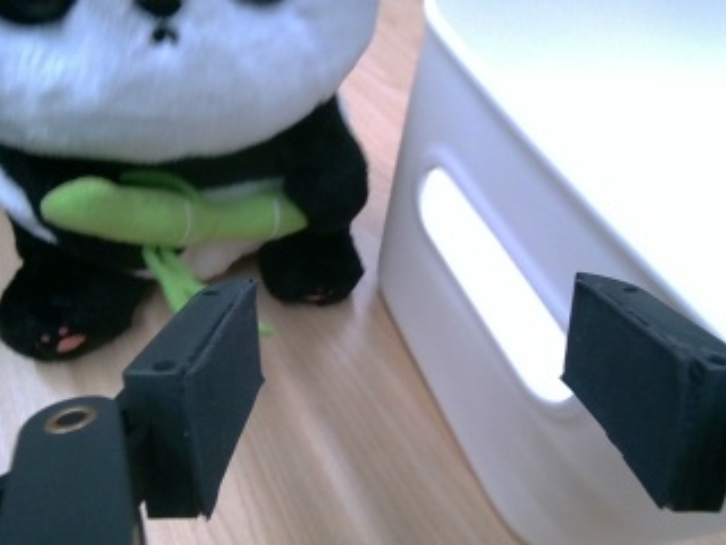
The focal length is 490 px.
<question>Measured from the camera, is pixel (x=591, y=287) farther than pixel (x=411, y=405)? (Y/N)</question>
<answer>N</answer>
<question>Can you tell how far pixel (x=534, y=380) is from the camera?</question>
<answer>Roughly 0.161 metres</answer>
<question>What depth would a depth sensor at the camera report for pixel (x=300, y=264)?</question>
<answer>Roughly 0.241 metres</answer>
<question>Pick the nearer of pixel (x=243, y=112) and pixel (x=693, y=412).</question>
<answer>Pixel (x=693, y=412)</answer>
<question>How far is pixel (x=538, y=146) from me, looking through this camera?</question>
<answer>Roughly 0.131 metres</answer>
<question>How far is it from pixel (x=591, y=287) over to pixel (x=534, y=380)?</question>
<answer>Roughly 0.080 metres</answer>
